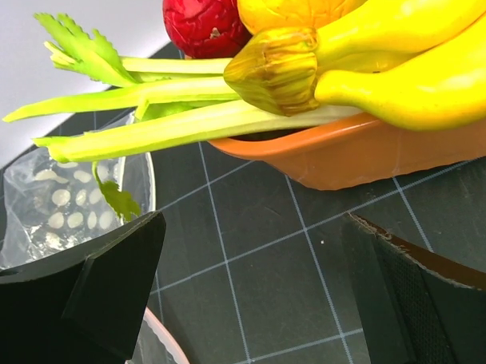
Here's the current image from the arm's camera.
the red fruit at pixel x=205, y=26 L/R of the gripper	left
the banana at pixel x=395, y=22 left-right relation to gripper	right
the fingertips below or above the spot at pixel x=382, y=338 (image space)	above
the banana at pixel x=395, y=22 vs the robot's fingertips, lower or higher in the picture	higher
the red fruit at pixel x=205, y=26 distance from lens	7.9 in
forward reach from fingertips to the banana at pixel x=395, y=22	1.5 in
